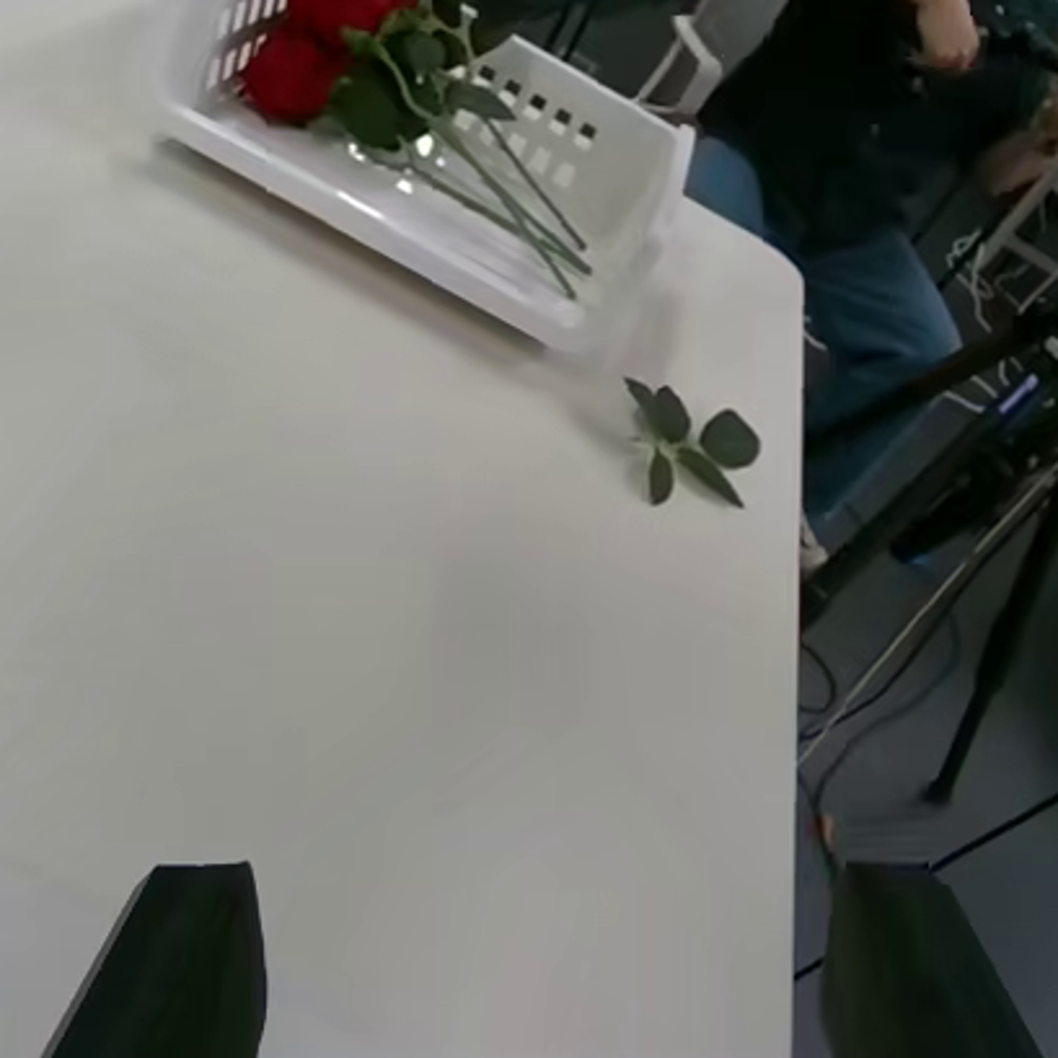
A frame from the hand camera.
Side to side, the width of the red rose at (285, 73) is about 0.061 m.
